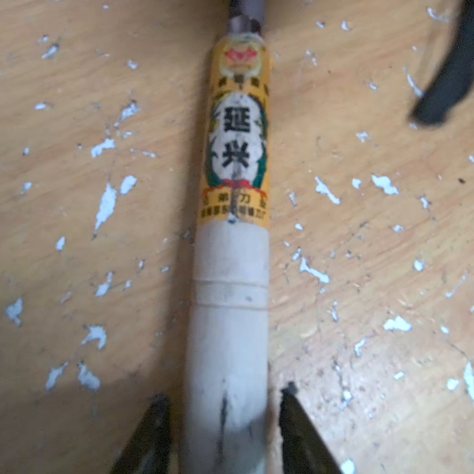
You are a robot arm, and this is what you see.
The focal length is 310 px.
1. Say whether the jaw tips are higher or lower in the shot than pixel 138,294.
Lower
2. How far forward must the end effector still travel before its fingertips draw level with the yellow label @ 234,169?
2.9 cm
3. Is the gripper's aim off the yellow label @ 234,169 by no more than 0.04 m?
No
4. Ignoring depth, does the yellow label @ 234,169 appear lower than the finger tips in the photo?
No
